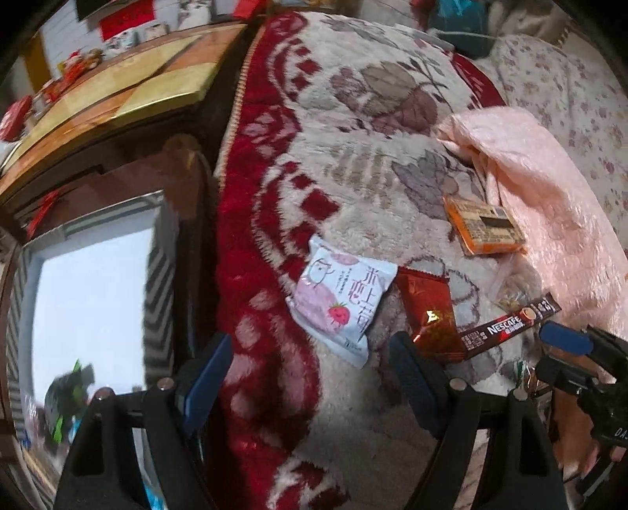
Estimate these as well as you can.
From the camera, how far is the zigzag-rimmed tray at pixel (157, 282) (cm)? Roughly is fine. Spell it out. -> twelve centimetres
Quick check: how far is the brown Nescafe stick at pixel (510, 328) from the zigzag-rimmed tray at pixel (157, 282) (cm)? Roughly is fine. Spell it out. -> twenty-six centimetres
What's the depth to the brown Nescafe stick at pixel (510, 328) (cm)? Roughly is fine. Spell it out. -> fourteen centimetres
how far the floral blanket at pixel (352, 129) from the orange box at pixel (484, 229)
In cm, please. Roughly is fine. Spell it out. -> twenty-one centimetres
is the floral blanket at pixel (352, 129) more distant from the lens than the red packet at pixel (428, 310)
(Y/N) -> Y
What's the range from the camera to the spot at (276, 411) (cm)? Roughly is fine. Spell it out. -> fourteen centimetres
